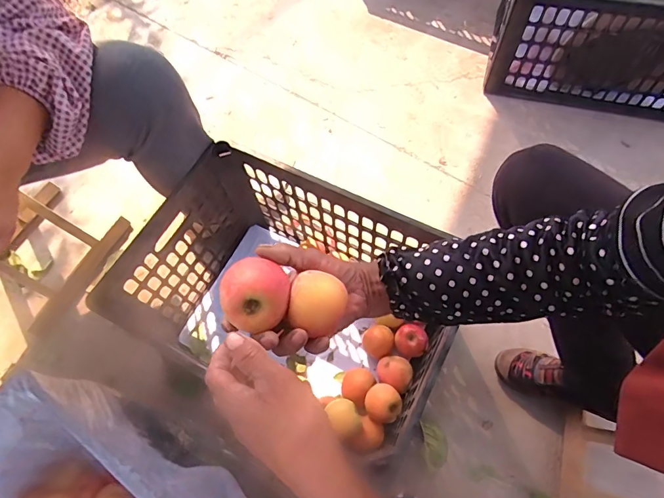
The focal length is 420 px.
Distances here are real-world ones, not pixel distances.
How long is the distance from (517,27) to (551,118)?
8.68 inches

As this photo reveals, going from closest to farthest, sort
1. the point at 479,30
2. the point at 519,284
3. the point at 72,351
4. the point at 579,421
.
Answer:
the point at 519,284 → the point at 579,421 → the point at 72,351 → the point at 479,30

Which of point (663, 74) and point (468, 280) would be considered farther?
point (663, 74)

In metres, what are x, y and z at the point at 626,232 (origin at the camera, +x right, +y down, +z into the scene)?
(0.215, -0.012, 0.303)

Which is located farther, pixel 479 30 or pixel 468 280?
pixel 479 30

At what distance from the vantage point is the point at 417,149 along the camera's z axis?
94.9 centimetres

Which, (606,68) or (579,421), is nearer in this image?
(579,421)

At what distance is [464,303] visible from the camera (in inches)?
15.62

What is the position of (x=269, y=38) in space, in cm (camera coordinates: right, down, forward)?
(-17.2, -57.9, 114.2)

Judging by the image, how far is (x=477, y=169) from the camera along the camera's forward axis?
0.91 m

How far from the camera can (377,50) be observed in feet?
3.45

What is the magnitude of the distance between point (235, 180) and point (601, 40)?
2.466 ft

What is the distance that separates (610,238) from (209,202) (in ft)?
1.97

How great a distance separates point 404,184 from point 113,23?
37.91 inches

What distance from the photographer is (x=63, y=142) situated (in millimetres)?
497

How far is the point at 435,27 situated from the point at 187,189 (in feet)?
2.61

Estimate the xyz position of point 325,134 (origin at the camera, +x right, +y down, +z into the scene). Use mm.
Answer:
(-16, -271, 983)

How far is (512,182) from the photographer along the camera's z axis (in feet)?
1.63

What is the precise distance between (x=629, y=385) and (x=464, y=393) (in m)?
0.34

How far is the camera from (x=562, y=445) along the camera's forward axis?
689 millimetres

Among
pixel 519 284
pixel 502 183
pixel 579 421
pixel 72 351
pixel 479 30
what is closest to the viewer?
pixel 519 284

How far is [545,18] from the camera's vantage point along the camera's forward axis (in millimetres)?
789

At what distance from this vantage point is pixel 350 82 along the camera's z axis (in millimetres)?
1029
